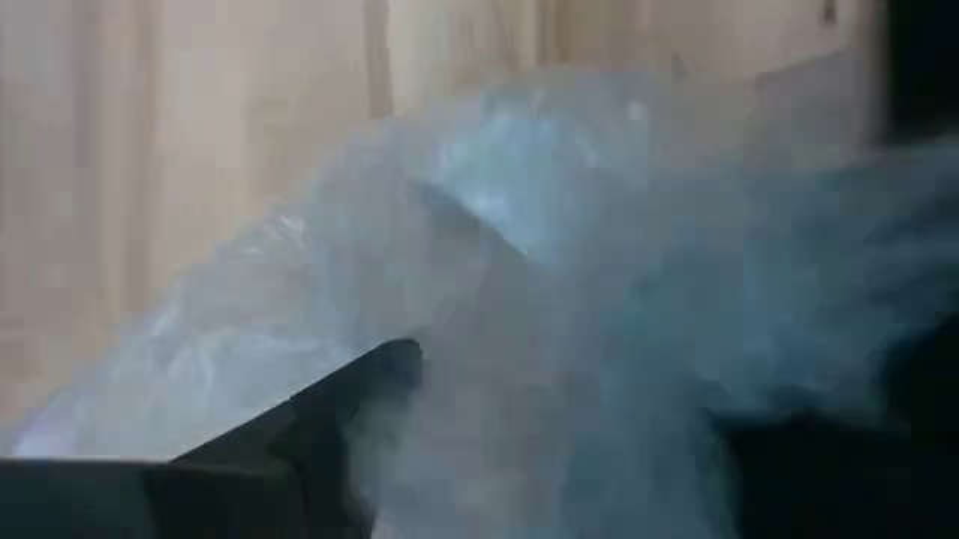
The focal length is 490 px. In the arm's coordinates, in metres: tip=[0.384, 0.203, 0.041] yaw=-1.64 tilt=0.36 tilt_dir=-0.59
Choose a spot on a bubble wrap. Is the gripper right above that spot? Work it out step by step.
Bubble wrap: pixel (600, 270)
Going straight down, the gripper lands at: (499, 333)
Error right in the image ≈ 0.029 m
Error up in the image ≈ 0.017 m
Image right, in the arm's axes = (cos(yaw), sin(yaw)) = (cos(-1.64), sin(-1.64)) = (-0.069, -0.998)
Image up, in the arm's axes = (-sin(yaw), cos(yaw)) = (0.998, -0.069)
Move = error right × image right + error up × image up = 0.029 × (-0.069, -0.998) + 0.017 × (0.998, -0.069) = (0.015, -0.030) m
New position = tip + move = (0.384, 0.203) + (0.015, -0.030) = (0.399, 0.173) m
Length of the move = √(0.015² + (-0.030)²) = 0.034 m
Lined up (within 0.02 m)? 0.034 ≥ 0.02, so no
